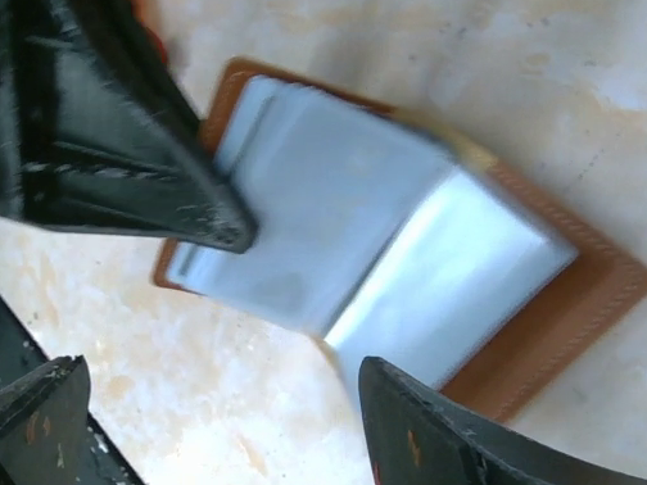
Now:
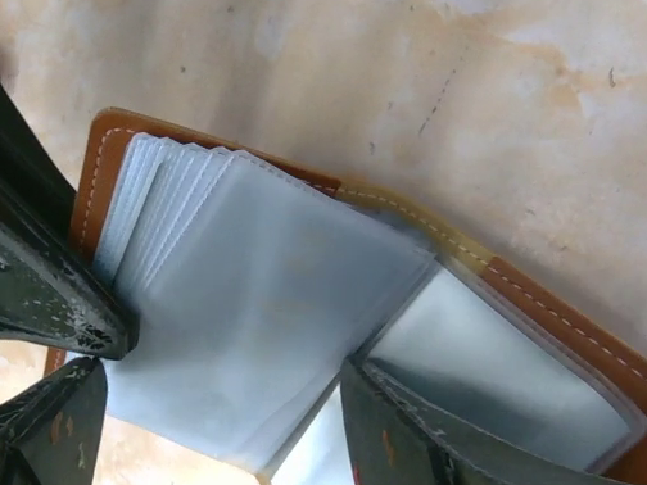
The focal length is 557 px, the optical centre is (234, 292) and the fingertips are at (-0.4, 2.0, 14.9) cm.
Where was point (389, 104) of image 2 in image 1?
[542, 164]
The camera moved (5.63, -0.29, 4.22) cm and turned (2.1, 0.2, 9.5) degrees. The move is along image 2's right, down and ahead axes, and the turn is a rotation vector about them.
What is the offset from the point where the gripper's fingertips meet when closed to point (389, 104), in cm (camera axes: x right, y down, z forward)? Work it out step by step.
Match in image 1: (542, 164)
Lens distortion: small
With the camera's turn undone = (542, 164) rotated by (-2.1, -0.2, -9.5) degrees = (513, 137)
Shift in x = 513 - 389 = 124 px
Pixels from centre = 513 - 234 = 279 px
Depth = (focal length * move right - pixels from centre * move ahead) / shift = (557 * 5.63 - 279 * 4.22) / 124 = (3135.91 - 1177.38) / 124 = 1958.53 / 124 = 15.8 cm
Right of the camera = (x - centre x) * depth / focal length = (389 - 234) * 15.8 / 557 = 4.4 cm
Down from the camera = (y - centre y) * depth / focal length = (104 - 292) * 15.8 / 557 = -5.3 cm
Offset = (right, down, depth) - fingertips = (4.4, -5.3, 15.8) - (-0.4, 2.0, 14.9) = (4.8, -7.3, 0.9) cm
Between the fingers? no
